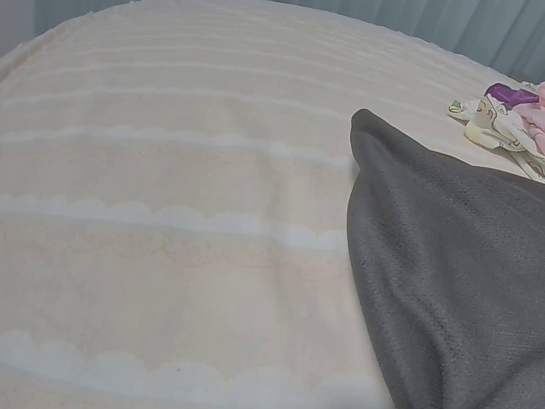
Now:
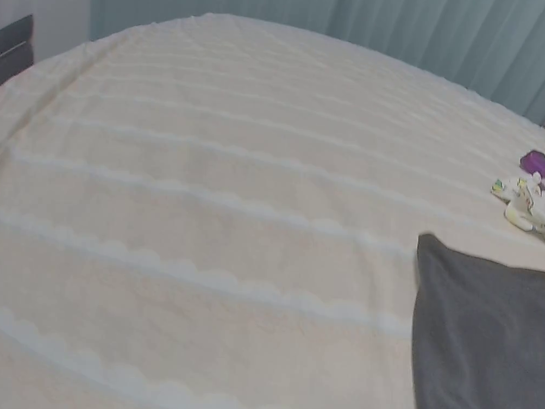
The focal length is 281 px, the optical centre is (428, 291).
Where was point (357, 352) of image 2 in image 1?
[241, 273]
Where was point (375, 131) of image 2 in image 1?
[309, 63]
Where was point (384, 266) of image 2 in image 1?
[297, 174]
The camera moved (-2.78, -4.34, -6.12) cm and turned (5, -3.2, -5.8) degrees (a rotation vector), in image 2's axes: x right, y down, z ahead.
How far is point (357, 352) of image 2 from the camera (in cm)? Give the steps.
Same point in image 1: (241, 273)
Lens distortion: too large to triangulate
Depth ≈ 17.1 cm
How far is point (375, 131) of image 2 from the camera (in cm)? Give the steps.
Same point in image 1: (309, 63)
Lens distortion: too large to triangulate
Depth ≈ 37.1 cm
